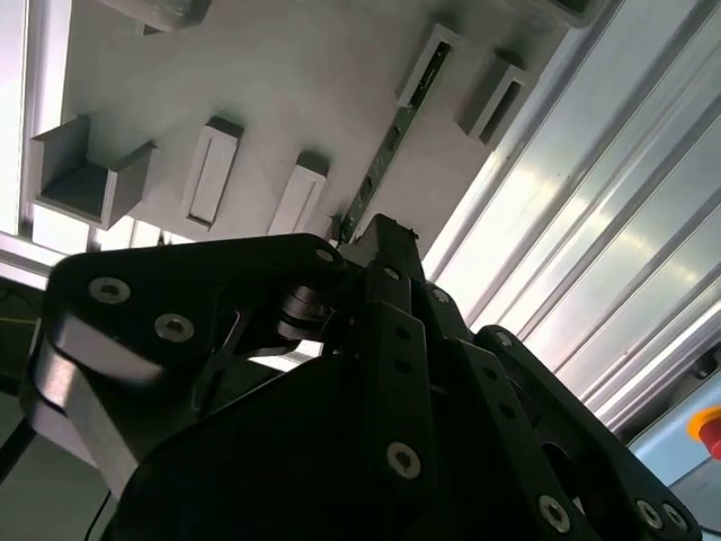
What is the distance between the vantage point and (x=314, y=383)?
0.269ft

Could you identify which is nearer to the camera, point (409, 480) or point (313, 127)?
point (409, 480)

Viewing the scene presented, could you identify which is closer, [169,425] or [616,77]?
[169,425]

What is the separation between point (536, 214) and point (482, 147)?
0.057m

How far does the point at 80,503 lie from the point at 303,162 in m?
1.842

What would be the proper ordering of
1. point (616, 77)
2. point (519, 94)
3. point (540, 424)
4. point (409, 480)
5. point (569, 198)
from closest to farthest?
point (409, 480), point (540, 424), point (519, 94), point (616, 77), point (569, 198)

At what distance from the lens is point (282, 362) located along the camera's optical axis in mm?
319

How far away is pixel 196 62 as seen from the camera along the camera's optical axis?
209mm

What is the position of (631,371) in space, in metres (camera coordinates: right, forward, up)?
(0.198, 0.321, -0.076)

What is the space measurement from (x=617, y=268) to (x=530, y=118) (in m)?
0.116

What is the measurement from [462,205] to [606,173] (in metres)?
0.080

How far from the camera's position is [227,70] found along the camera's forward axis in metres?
0.211

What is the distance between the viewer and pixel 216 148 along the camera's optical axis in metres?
0.222

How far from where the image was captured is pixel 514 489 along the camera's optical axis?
0.223 feet

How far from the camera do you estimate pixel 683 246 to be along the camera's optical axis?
266mm

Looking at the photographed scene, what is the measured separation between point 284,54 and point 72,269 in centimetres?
16.6

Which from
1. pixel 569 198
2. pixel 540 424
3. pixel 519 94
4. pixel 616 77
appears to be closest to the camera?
pixel 540 424

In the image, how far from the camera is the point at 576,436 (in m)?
0.099

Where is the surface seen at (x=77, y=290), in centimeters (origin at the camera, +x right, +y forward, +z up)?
(-4.6, 7.2, -0.4)

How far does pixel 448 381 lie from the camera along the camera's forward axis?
0.099 m

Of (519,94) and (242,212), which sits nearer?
(519,94)

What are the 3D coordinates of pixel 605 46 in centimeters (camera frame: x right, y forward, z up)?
(11.7, 21.0, 10.5)
